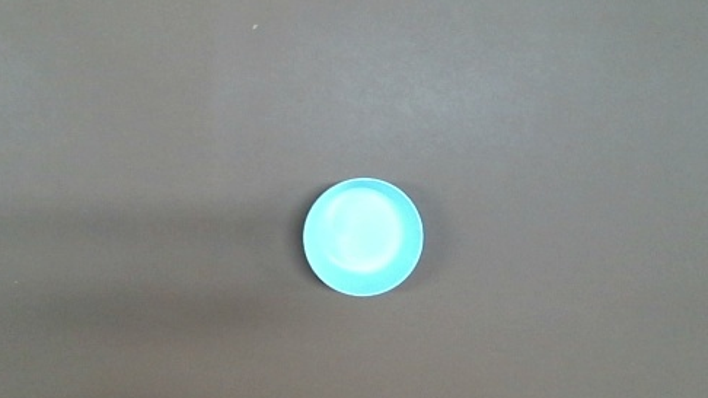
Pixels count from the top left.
The estimated width of the blue bowl is 5 inches.
The blue bowl lies at roughly 24 inches from the camera.
